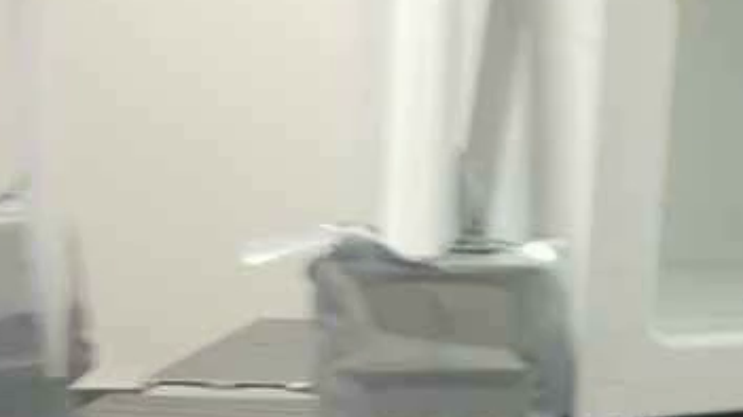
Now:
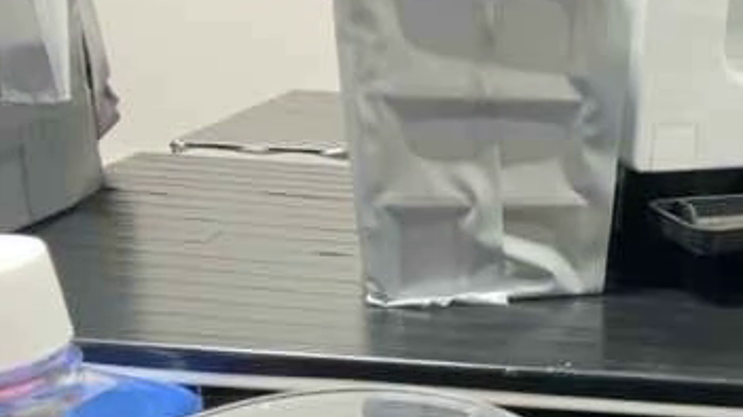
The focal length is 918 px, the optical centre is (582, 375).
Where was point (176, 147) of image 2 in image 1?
[145, 385]
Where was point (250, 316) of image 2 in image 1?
out of view
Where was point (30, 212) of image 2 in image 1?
out of view
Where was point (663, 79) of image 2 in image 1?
[599, 346]
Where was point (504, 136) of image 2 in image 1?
[458, 401]
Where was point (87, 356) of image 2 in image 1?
out of view
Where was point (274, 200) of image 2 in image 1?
out of view
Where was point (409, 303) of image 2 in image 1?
out of view
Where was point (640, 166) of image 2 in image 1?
out of view
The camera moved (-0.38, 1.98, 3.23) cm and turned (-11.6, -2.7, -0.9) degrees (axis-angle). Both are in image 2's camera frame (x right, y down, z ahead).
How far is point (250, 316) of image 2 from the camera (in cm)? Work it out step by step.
Match in image 1: out of view, so can't triangulate
Depth ≈ 31.5 cm
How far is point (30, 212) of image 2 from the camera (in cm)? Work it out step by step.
Match in image 1: out of view, so can't triangulate
Depth ≈ 39.0 cm
